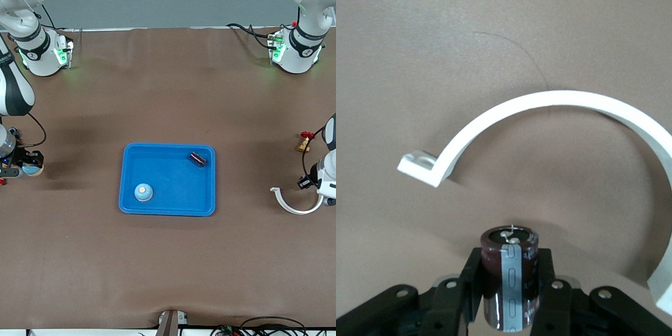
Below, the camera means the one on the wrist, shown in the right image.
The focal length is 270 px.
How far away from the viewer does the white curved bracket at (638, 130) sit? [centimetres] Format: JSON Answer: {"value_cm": 14.7}
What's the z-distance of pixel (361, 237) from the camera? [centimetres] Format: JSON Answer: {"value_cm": 20.0}
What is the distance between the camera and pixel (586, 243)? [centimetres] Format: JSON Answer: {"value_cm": 17.7}
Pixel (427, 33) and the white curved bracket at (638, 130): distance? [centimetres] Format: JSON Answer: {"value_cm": 13.4}
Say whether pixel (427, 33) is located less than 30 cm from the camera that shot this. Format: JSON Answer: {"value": true}
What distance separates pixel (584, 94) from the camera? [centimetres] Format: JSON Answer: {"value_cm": 13.4}
